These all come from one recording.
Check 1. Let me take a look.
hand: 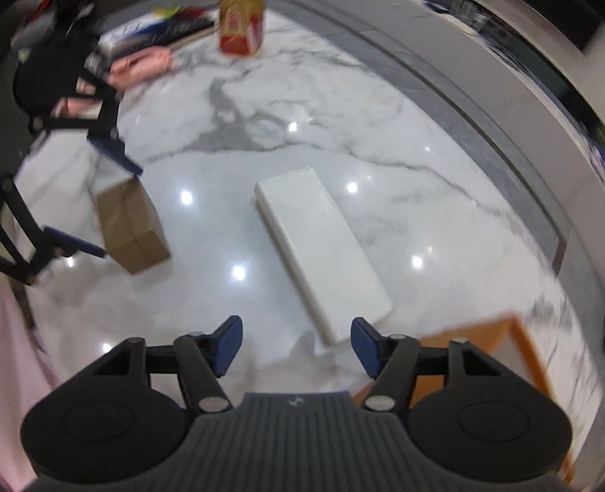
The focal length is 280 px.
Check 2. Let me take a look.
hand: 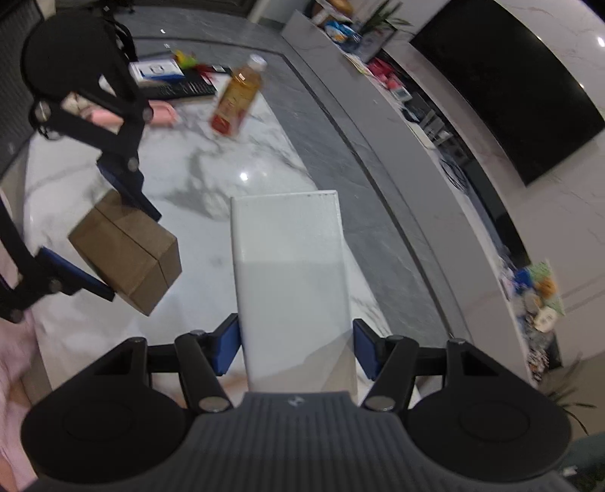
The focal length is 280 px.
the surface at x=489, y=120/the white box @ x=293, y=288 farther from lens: surface at x=489, y=120
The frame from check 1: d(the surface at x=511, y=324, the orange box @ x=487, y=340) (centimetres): 2.0
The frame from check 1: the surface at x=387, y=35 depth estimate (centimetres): 127.7
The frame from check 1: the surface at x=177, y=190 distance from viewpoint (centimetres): 26.8
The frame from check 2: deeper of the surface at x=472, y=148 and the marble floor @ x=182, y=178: surface at x=472, y=148
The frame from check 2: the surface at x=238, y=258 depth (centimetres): 12.5
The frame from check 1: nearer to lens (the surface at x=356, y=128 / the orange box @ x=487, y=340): orange box @ x=487, y=340
